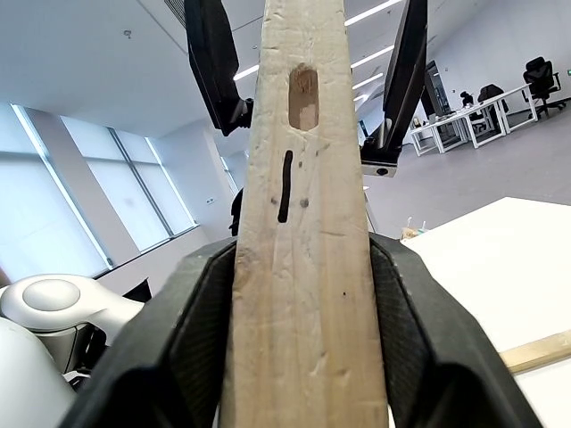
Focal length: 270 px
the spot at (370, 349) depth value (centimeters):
6.8
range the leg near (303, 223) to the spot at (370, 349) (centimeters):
3.8
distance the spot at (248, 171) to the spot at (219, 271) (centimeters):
3.5
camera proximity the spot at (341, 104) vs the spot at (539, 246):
spot at (341, 104)
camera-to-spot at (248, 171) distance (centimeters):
8.8
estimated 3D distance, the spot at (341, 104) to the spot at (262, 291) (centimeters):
7.0
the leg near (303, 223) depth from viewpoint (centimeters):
8.1
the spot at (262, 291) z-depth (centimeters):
7.4
